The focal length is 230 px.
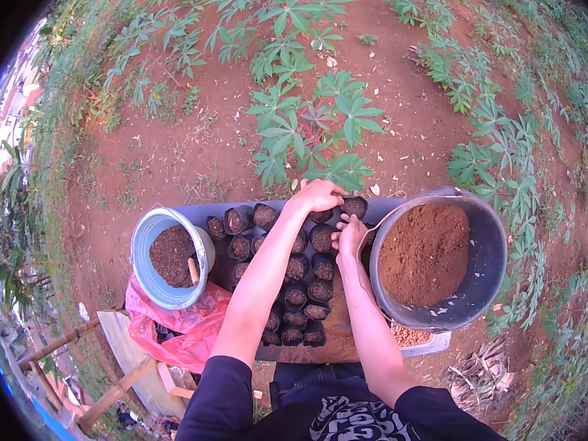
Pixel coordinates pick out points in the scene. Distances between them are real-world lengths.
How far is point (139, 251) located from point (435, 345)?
0.94 m

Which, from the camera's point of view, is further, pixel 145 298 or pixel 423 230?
pixel 145 298

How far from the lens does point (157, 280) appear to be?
0.54m

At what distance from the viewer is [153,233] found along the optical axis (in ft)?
1.81

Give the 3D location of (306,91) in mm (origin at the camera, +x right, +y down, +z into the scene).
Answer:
(67, -849, 1310)

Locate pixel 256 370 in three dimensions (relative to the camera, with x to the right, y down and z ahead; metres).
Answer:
(-0.302, 1.089, 1.380)

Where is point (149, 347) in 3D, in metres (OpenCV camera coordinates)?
(-0.488, 0.406, 0.539)

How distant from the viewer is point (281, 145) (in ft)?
2.53

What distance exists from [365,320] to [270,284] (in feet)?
0.61

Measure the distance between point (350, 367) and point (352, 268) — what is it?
0.35 metres

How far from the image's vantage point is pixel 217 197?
55.14 inches

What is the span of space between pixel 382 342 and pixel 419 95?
4.972ft

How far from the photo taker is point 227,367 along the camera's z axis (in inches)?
8.68

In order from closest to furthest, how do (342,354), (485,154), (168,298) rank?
(168,298), (342,354), (485,154)

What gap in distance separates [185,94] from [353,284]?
5.660 ft

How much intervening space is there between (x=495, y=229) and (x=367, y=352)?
1.223 feet

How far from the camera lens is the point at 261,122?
2.853ft

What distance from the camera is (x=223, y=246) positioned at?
0.62 metres

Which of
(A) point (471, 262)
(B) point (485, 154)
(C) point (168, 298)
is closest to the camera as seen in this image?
(A) point (471, 262)

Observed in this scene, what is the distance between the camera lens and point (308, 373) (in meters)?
0.52

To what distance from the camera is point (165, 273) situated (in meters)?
0.57
